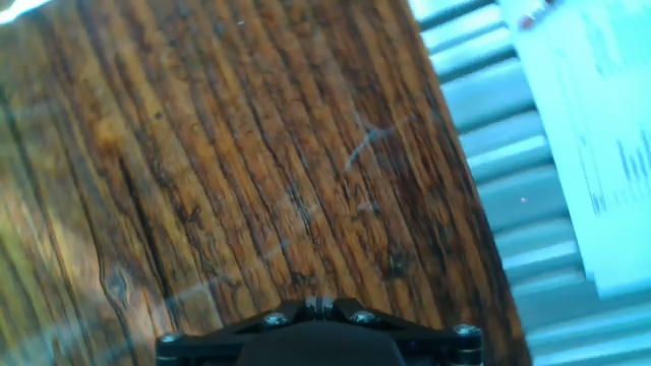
the spot at (620, 117) camera range (millimeters) = 308
the spot at (471, 164) range from camera (millimeters) = 335
the spot at (626, 19) depth (millimeters) = 298
the spot at (305, 72) z-depth (millimeters) = 347
depth of the spot at (118, 57) (millimeters) = 376
